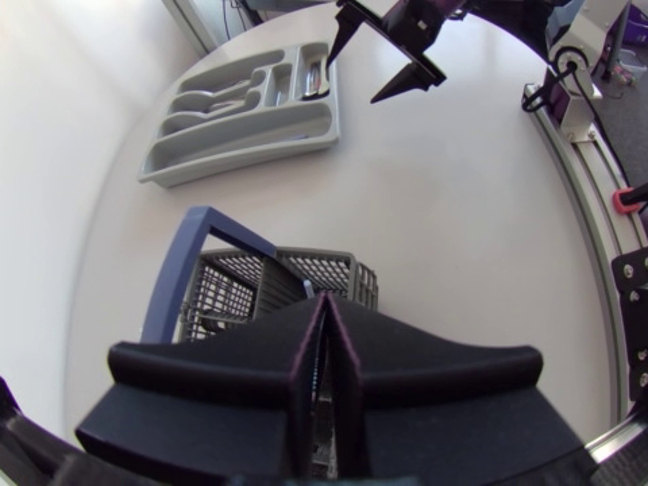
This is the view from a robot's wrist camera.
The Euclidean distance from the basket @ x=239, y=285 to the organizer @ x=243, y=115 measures 27.9 cm.
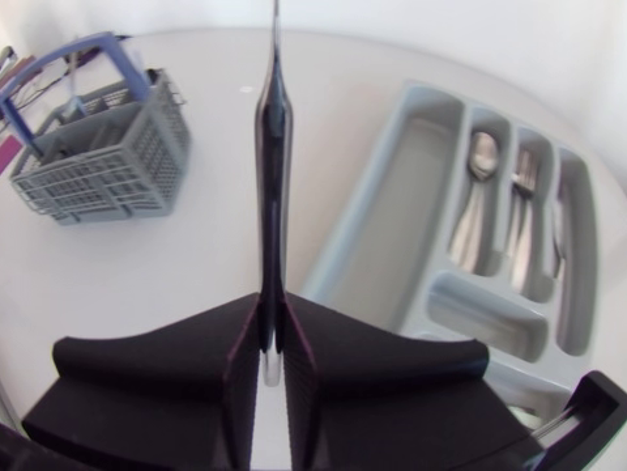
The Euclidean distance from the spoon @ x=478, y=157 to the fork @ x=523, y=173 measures 7.0 cm.
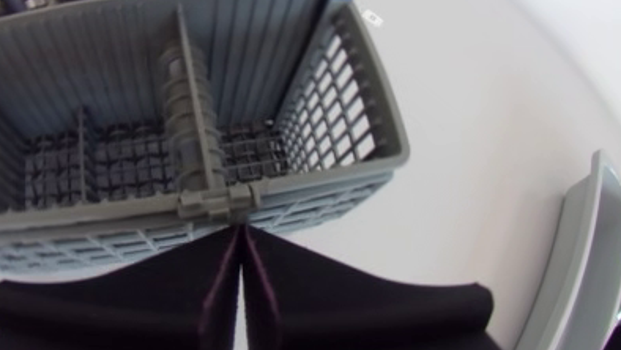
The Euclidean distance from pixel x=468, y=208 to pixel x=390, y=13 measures 19.1 cm.
